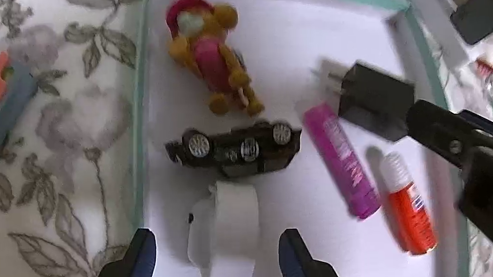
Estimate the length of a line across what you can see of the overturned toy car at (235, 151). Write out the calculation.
True size ~ 6.9 cm
Edge pixels: (170, 159), (300, 144)
Apparent size = sqrt((300 - 170)**2 + (159 - 144)**2) = 131 px
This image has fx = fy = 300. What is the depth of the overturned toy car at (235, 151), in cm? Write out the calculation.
Depth = focal length * true size / apparent size = 300 * 6.9 / 131 = 15.8 cm
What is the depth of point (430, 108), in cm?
10.4
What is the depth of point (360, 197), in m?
0.174
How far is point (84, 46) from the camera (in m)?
0.188
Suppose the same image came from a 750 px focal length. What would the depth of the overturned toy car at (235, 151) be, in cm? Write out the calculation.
Depth = focal length * true size / apparent size = 750 * 6.9 / 131 = 39.5 cm
